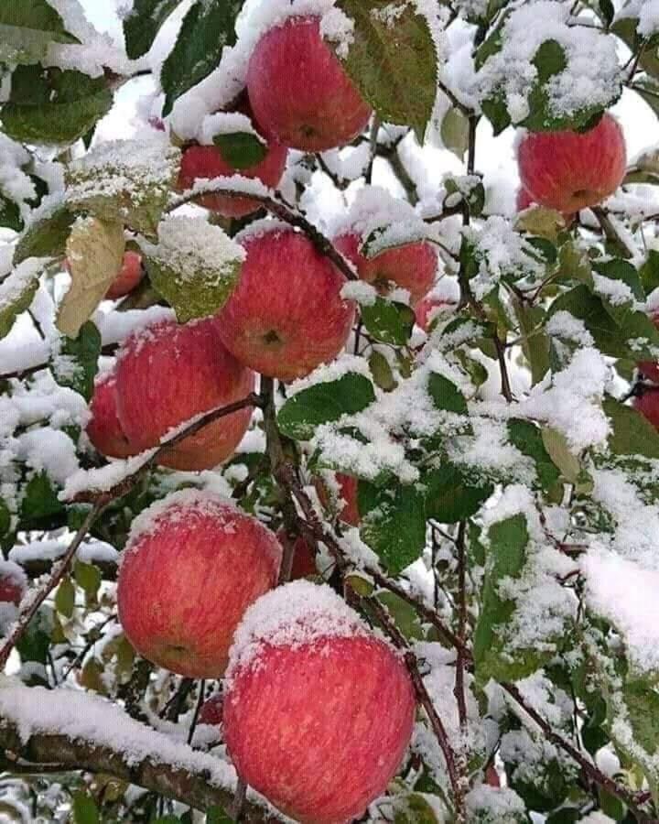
the leaf with snow at pixel (89, 270) to the green leaf at pixel (497, 606) straight line:
9.1 inches
length estimate for the green leaf at pixel (497, 606):
2.8 inches
